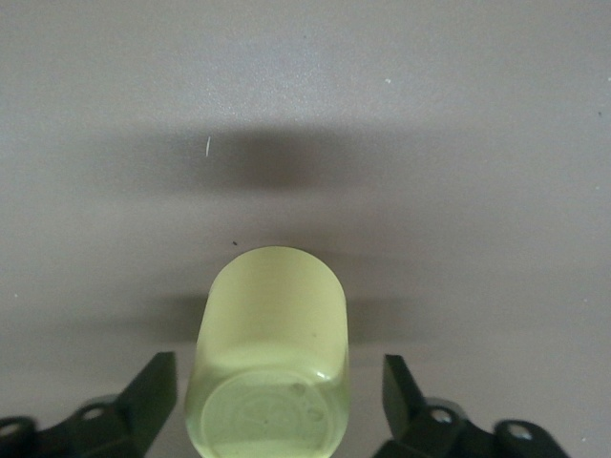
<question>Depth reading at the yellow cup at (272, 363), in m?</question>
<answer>It's roughly 0.115 m from the lens.</answer>
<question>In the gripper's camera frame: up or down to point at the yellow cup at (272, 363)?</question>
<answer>Up.</answer>
